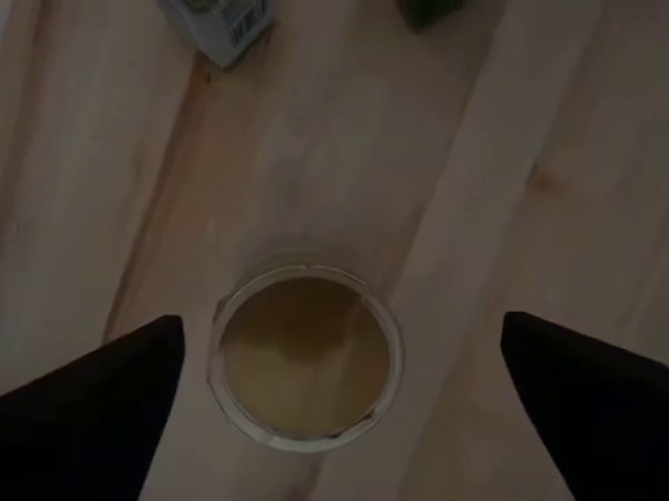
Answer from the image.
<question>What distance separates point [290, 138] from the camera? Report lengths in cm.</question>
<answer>23.2 centimetres</answer>
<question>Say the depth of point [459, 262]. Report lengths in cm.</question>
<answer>25.0 centimetres</answer>
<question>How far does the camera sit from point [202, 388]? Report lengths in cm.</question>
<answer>24.2 centimetres</answer>
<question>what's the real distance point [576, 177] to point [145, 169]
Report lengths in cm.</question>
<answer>22.9 centimetres</answer>
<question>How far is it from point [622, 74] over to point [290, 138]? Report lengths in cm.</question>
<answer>18.0 centimetres</answer>
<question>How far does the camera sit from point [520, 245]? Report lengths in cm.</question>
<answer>25.4 centimetres</answer>
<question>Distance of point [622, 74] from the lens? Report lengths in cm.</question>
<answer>24.9 centimetres</answer>
